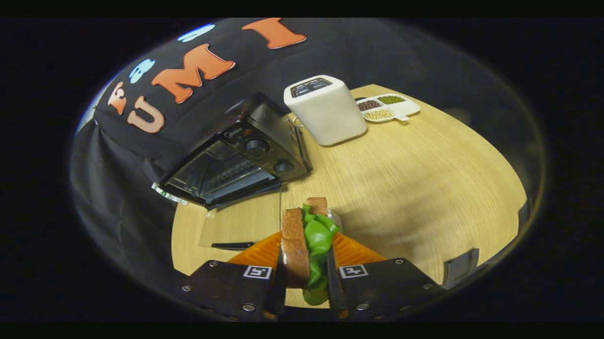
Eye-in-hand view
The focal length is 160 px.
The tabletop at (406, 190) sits 20.0 cm from the camera.
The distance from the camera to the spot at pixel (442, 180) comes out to 17.3 cm.
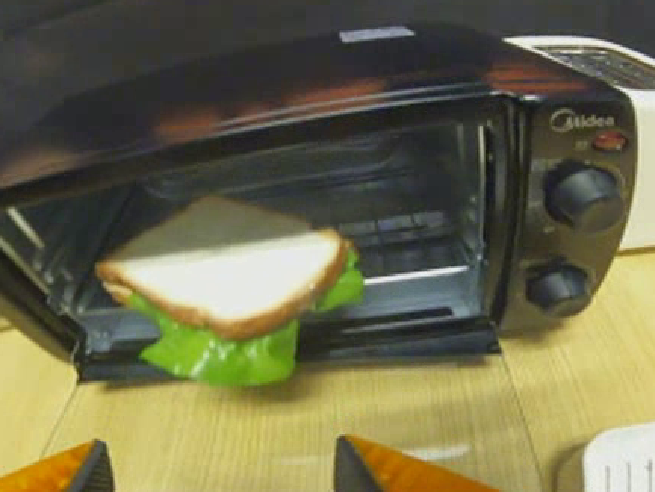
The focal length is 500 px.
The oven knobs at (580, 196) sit 19.1 cm from the camera.
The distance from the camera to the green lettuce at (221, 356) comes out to 25.7 cm.
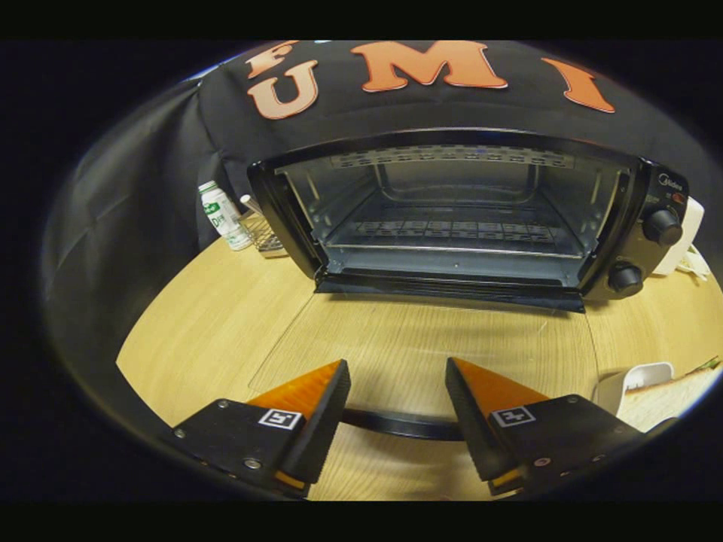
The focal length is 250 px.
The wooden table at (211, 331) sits 30.9 cm from the camera.
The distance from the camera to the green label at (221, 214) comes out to 47.1 cm.
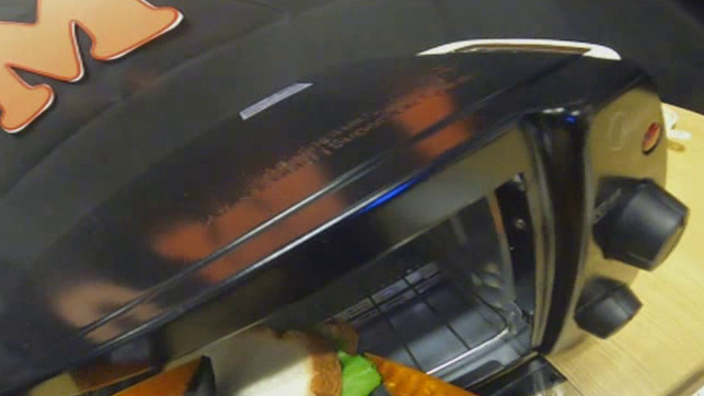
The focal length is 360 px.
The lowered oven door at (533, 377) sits 14.6 cm from the camera.
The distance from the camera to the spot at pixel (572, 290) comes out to 10.8 cm.
